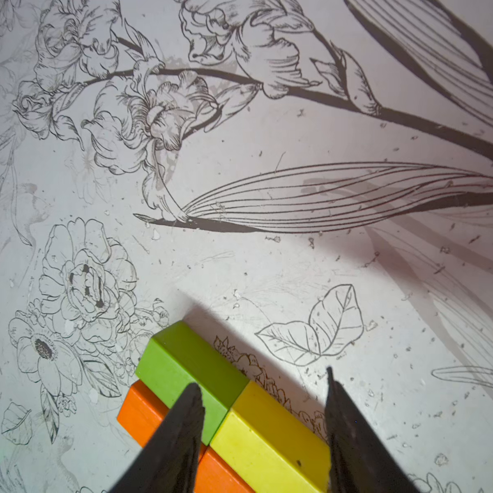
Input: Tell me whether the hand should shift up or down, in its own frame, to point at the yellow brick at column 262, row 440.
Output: The gripper should go down.
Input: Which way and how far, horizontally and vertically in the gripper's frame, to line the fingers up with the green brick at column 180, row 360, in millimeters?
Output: Shift 49 mm to the left and 43 mm down.
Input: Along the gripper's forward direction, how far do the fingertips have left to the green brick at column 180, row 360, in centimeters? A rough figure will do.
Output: Roughly 5 cm.
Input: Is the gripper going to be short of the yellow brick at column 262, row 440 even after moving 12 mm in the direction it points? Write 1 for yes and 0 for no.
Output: 1
